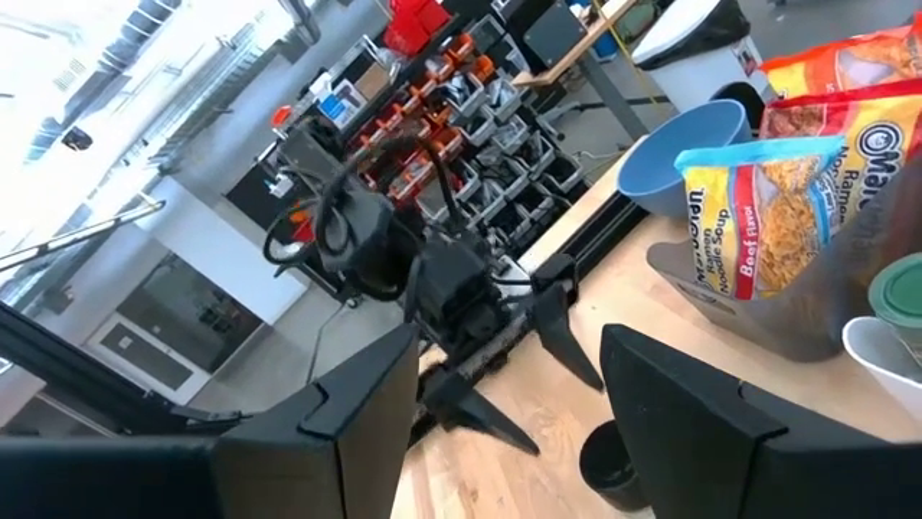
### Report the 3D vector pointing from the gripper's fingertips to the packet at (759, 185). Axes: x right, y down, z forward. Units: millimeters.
(204, -75, 224)

